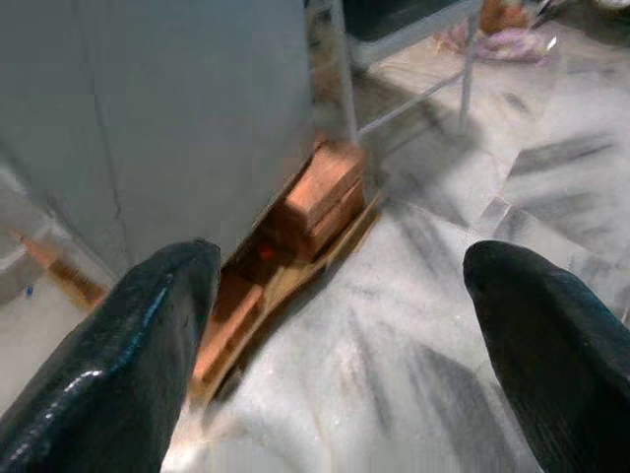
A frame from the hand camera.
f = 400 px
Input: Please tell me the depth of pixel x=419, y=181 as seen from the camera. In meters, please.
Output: 1.031 meters
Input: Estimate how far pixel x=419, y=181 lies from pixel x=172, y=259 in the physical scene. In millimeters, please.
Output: 1006 millimeters
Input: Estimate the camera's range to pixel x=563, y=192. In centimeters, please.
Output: 100.0 centimeters
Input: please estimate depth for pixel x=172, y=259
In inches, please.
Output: 3.1 inches
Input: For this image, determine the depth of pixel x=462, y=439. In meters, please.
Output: 0.701 meters
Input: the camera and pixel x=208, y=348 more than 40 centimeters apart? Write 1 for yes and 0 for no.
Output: 1
